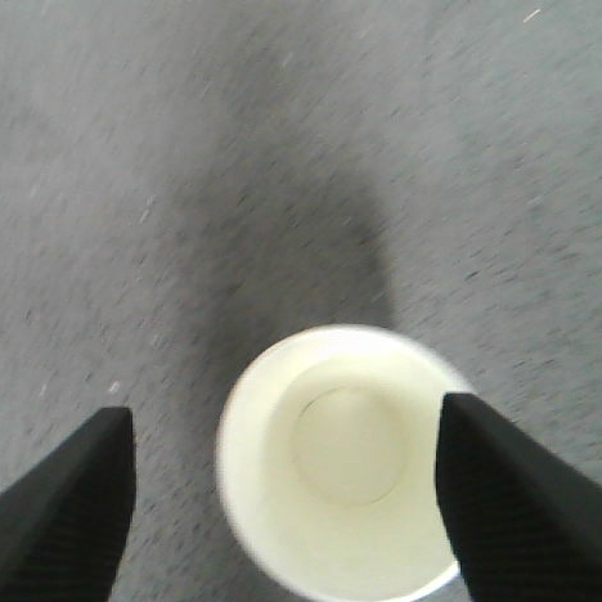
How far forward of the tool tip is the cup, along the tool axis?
17.4 centimetres
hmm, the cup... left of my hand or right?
right
